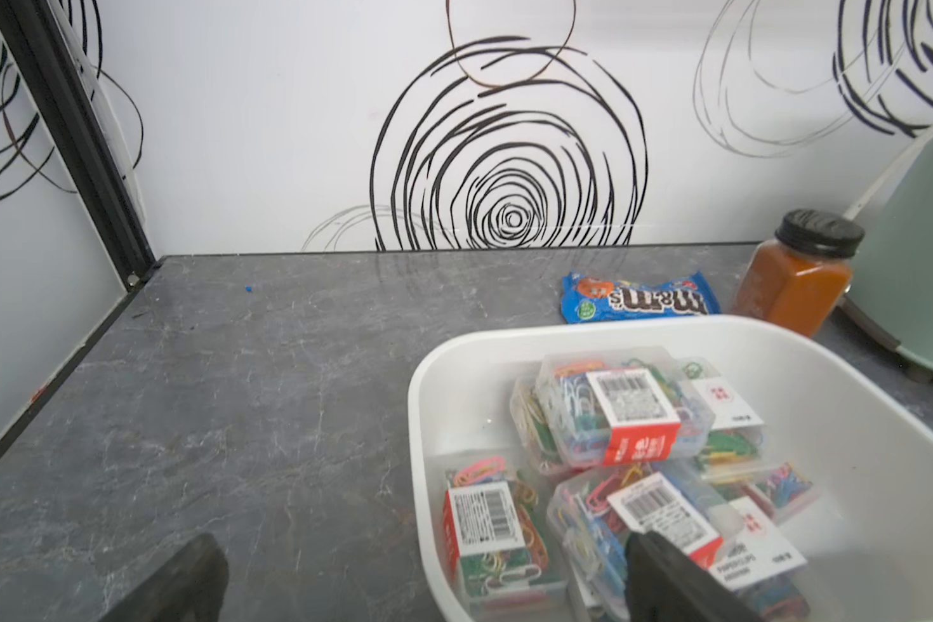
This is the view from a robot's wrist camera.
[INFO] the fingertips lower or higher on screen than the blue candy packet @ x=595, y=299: lower
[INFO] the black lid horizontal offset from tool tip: right: 9.7in
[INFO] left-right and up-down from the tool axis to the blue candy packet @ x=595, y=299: right: 5.9in, then down: 2.8in
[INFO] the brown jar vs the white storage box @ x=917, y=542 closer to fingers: the white storage box
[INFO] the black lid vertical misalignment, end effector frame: up: 0.3in
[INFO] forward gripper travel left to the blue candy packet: 10.8in
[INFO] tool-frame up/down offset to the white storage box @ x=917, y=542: down: 3.6in
